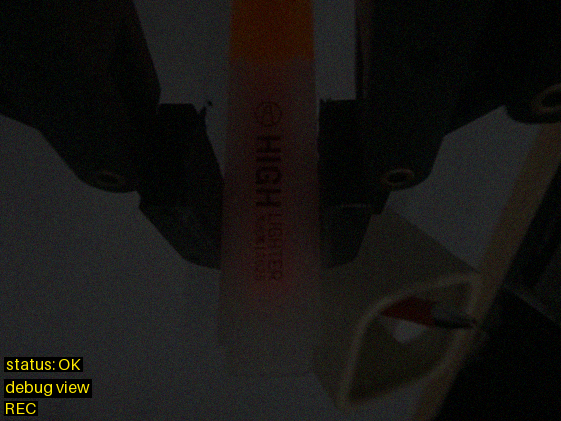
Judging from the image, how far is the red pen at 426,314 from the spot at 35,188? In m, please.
about 0.190 m
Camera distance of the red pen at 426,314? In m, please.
about 0.157 m
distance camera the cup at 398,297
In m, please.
about 0.166 m
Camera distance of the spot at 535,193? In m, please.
about 0.410 m
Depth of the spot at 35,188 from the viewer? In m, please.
about 0.187 m
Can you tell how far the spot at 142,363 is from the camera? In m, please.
about 0.266 m
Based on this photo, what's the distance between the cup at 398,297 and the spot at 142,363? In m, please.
about 0.191 m
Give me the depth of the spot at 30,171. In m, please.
about 0.183 m
